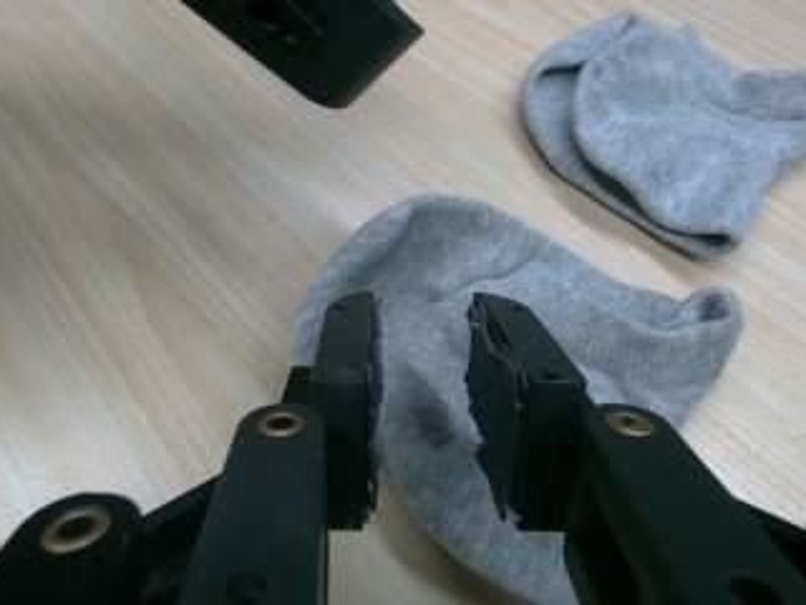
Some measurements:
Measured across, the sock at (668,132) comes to 0.083 meters.
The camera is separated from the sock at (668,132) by 0.160 meters.
